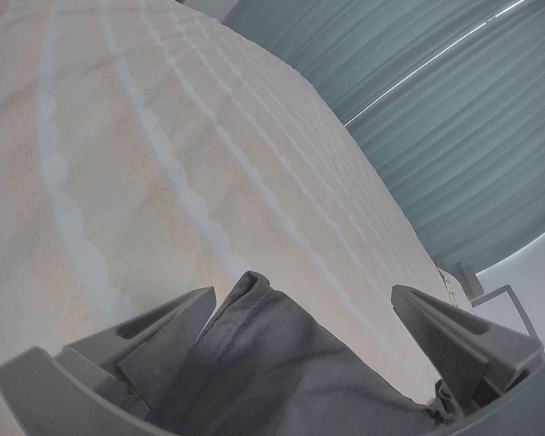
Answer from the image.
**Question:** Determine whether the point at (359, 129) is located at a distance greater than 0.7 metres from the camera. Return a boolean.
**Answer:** True

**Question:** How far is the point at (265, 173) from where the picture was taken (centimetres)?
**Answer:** 22.4

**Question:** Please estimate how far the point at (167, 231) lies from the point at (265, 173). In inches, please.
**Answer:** 5.3

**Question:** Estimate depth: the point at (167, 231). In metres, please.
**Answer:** 0.120

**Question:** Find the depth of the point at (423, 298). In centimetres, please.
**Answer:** 6.8

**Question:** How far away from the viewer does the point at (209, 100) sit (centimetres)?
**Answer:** 21.5

